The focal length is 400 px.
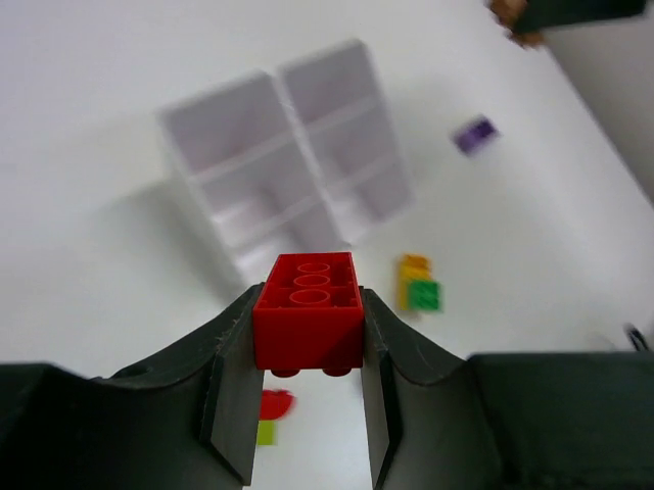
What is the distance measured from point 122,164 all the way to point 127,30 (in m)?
0.16

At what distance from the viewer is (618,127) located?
0.68 m

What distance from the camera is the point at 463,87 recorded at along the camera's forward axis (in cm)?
56.7

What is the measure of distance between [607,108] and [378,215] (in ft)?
1.70

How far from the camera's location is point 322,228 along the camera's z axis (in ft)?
1.20

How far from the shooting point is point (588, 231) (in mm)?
573

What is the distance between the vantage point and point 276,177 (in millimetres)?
383

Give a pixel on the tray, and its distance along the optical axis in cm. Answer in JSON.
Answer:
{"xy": [286, 167], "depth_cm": 35.8}

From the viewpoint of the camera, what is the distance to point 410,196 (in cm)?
39.7

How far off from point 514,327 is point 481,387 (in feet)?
1.63

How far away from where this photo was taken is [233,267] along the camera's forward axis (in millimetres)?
309

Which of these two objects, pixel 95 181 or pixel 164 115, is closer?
pixel 164 115

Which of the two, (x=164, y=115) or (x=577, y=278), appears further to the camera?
(x=577, y=278)

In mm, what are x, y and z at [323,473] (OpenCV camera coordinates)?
(-7, 209, 364)

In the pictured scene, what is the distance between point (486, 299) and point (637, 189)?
0.38m

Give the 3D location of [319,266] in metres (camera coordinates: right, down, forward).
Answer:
(-0.004, 0.008, 0.155)

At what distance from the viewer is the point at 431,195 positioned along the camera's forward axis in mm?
494

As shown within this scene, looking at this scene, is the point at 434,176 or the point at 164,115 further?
the point at 434,176

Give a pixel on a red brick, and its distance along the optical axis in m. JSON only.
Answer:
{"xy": [310, 326], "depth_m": 0.114}
